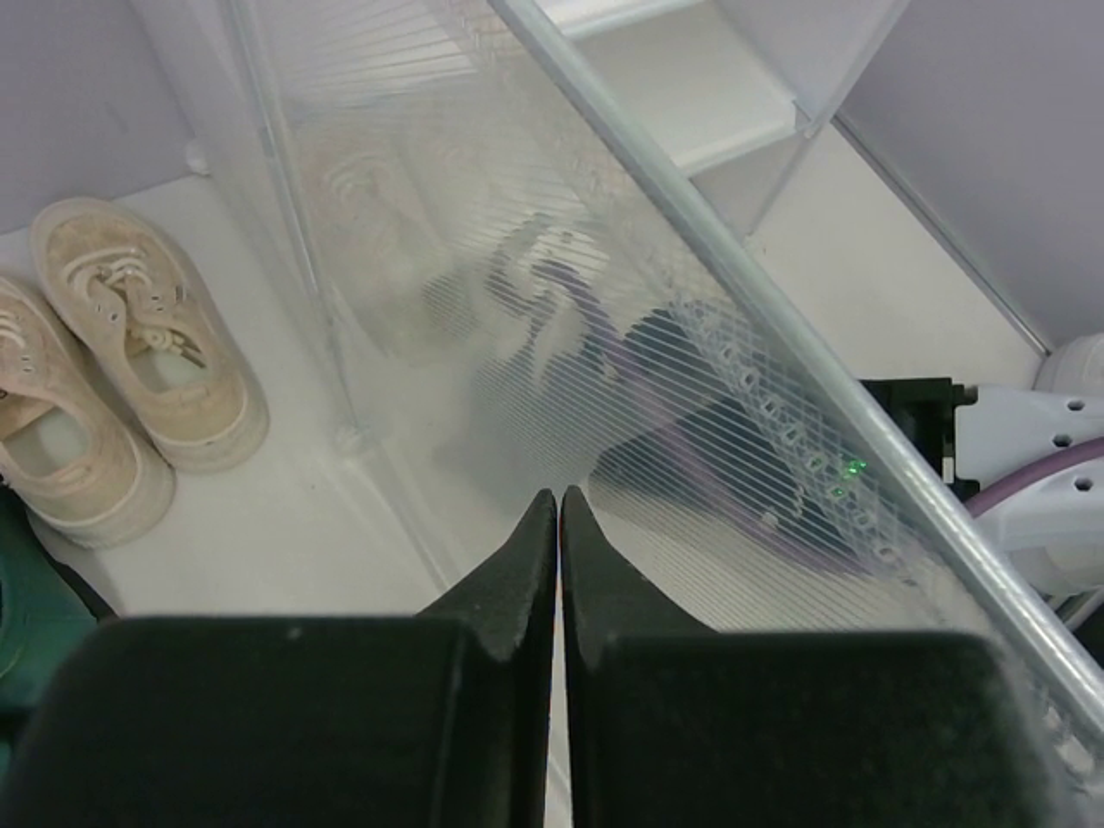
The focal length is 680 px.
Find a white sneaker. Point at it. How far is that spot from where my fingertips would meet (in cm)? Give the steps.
Where the fingertips would meet: at (554, 501), depth ≈ 14.9 cm
White sneaker: at (121, 283), depth ≈ 48.1 cm
Ahead = object depth − fingertip depth = 48.1 − 14.9 = 33.2 cm
Right of the fingertips ≈ -31.6 cm
Down from the fingertips ≈ -11.5 cm
Distance = √(ahead² + right² + down²) = √(33.2² + (-31.6)² + (-11.5)²) = 47.3 cm
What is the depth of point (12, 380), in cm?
43.4
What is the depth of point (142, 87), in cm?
52.2
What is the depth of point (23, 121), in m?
0.492
